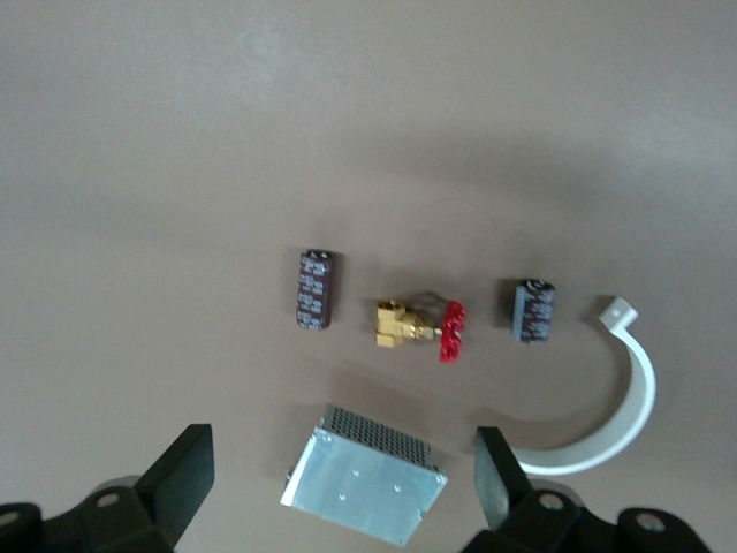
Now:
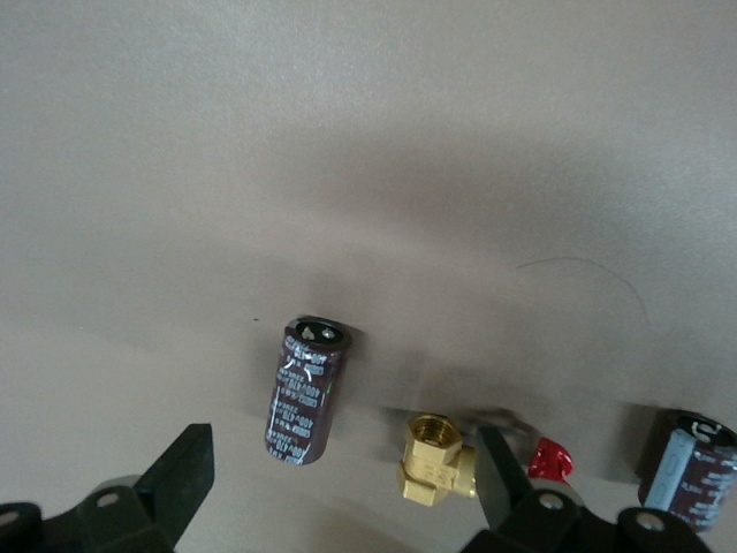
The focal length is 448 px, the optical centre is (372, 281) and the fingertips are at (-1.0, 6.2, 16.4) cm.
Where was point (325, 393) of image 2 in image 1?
[326, 286]
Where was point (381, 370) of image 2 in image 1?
[357, 276]
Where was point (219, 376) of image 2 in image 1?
[266, 290]
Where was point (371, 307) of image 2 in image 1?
[347, 240]
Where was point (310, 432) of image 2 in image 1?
[321, 310]
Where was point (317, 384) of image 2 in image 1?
[321, 281]
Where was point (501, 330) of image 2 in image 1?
[421, 244]
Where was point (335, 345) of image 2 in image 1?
[328, 259]
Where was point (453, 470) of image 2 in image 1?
[401, 324]
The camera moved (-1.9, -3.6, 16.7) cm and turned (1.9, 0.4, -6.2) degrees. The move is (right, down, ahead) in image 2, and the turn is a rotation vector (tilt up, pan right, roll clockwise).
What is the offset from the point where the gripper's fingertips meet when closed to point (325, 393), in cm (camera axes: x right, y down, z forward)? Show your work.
In image 1: (326, 286)
Lens distortion: small
Corrected for the turn = (326, 286) rotated by (-1.9, -0.4, 6.2) degrees = (322, 296)
Disparity in y = 296 - 393 = -97 px
Pixels from centre = 296 - 281 = 15 px
Depth = (focal length * move down - pixels from centre * move ahead) / disparity = (448 * (-3.6) - 15 * 16.7) / (-97) = (-1612.8 - 250.5) / (-97) = -1863.3 / (-97) = 19.2 cm
Right of the camera = (x - centre x) * depth / focal length = (325 - 372) * 19.2 / 448 = -2.0 cm
Down from the camera = (y - centre y) * depth / focal length = (393 - 281) * 19.2 / 448 = 4.8 cm
From the fingertips = (right, down, depth) - fingertips = (-2.0, 4.8, 19.2) - (-1.0, 6.2, 16.4) = (-1.0, -1.4, 2.8) cm
Is that point where the fingertips would close? no
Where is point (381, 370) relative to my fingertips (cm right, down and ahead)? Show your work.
In image 1: (357, 276)
Lens distortion: small
Corrected for the turn = (357, 276) rotated by (-1.9, -0.4, 6.2) degrees = (354, 289)
Disparity in y = 289 - 370 = -81 px
Pixels from centre = 289 - 281 = 8 px
Depth = (focal length * move down - pixels from centre * move ahead) / disparity = (448 * (-3.6) - 8 * 16.7) / (-81) = (-1612.8 - 133.6) / (-81) = -1746.4 / (-81) = 21.6 cm
Right of the camera = (x - centre x) * depth / focal length = (381 - 372) * 21.6 / 448 = 0.4 cm
Down from the camera = (y - centre y) * depth / focal length = (370 - 281) * 21.6 / 448 = 4.3 cm
From the fingertips = (right, down, depth) - fingertips = (0.4, 4.3, 21.6) - (-1.0, 6.2, 16.4) = (1.4, -1.9, 5.2) cm
Is that point where the fingertips would close? no
